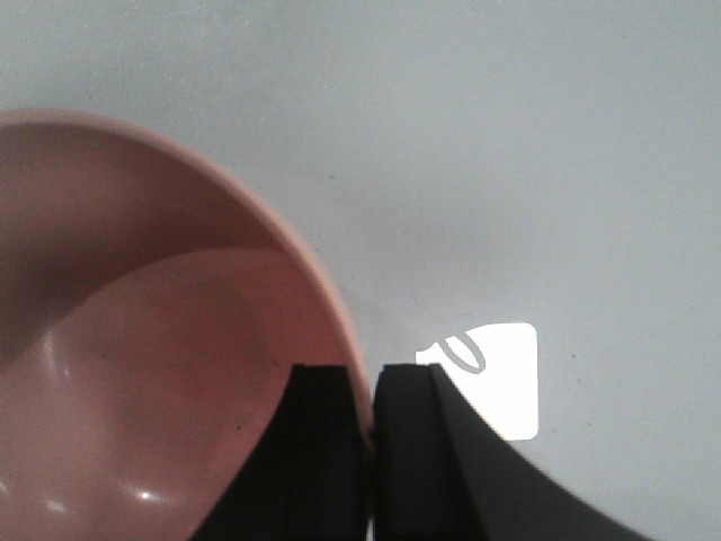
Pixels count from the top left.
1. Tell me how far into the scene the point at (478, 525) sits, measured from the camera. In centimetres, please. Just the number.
6.6
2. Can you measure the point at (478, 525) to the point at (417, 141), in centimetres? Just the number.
14.9
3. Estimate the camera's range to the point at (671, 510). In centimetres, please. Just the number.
20.4
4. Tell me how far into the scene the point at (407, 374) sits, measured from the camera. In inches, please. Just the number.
4.2
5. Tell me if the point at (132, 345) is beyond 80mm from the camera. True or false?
true
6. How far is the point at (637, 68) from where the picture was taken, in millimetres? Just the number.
192
